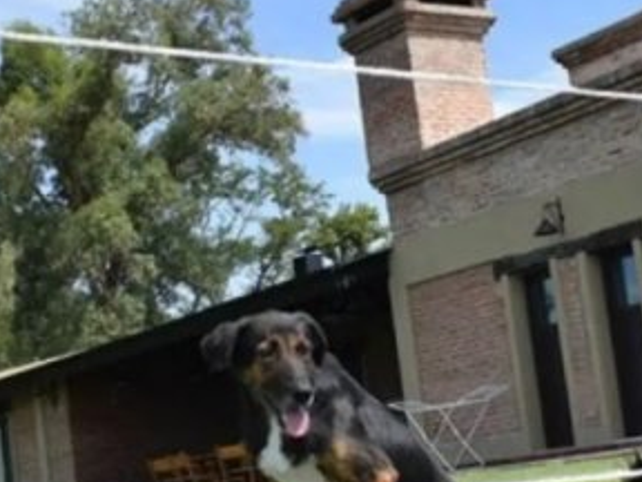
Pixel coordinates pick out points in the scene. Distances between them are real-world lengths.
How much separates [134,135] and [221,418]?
1404 centimetres

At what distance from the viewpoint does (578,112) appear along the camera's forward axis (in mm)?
18009

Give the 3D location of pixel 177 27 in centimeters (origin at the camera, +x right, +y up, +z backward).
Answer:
(-368, 544, -3963)

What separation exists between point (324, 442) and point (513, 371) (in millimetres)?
14353

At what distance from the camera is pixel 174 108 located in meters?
39.0

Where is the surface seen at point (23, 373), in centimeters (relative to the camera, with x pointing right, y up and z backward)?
(-496, -221, -2558)

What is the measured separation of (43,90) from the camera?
39.7 metres

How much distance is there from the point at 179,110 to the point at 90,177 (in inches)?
112

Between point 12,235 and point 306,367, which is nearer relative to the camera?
point 306,367

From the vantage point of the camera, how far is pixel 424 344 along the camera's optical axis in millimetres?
20426

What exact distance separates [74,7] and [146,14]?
71.2 inches

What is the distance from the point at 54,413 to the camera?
2644 centimetres

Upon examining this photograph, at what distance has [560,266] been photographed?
60.3 ft

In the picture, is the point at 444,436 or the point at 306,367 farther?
the point at 444,436

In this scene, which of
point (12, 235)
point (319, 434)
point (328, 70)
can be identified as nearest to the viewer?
point (328, 70)

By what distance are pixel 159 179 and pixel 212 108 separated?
246 cm

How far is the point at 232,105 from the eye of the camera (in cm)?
3889

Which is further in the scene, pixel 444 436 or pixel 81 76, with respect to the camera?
pixel 81 76

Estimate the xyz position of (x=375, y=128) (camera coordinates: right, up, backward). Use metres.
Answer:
(0.73, 1.51, -20.87)

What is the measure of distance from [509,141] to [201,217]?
828 inches

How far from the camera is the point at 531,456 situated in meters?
18.3

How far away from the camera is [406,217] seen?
20587mm

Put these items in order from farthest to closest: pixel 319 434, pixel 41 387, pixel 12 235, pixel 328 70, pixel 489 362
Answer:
pixel 12 235 → pixel 41 387 → pixel 489 362 → pixel 319 434 → pixel 328 70
